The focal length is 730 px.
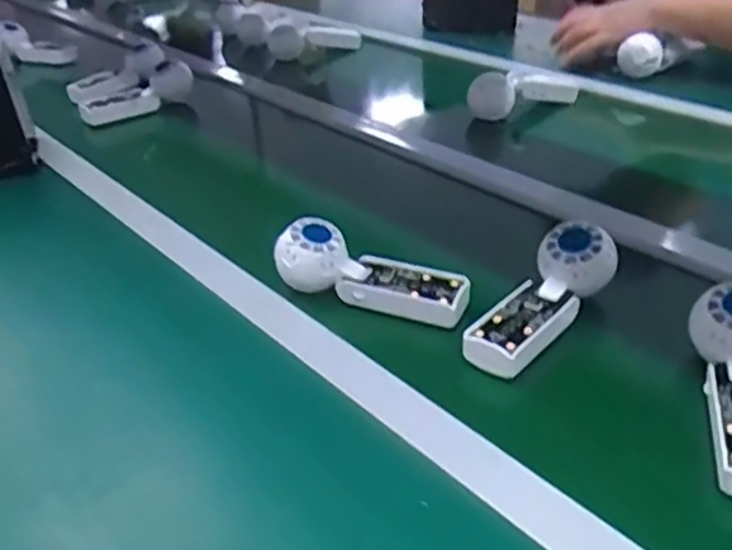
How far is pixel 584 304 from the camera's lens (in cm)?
61.1

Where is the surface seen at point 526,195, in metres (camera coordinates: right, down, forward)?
(0.348, -0.172, 1.595)

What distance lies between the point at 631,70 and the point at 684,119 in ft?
0.389

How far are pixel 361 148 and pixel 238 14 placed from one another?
1.203 feet

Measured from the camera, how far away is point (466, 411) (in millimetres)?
602

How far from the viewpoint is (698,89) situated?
4.107ft

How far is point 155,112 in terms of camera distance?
110.8 centimetres

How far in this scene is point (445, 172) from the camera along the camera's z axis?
5.214ft

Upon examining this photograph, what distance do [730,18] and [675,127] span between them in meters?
0.188

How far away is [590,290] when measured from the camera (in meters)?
0.610

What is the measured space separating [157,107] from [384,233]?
27.72 inches

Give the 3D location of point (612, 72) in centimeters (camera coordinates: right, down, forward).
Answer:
(39.2, -32.2, 117.0)

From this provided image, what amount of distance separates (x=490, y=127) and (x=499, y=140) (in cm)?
2.2

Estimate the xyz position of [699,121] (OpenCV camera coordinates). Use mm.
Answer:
(517, -239, 1138)

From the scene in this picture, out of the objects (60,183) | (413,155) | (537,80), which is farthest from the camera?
(413,155)

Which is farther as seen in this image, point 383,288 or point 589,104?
point 589,104

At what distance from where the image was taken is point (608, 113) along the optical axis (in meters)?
1.139

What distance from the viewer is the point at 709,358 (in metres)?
0.518

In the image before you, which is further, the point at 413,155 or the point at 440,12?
the point at 413,155

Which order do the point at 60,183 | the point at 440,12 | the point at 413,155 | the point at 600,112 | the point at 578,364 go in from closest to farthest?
the point at 578,364
the point at 60,183
the point at 600,112
the point at 440,12
the point at 413,155

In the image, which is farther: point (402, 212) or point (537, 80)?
point (402, 212)

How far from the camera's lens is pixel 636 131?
46.86 inches

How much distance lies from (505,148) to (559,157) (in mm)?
150
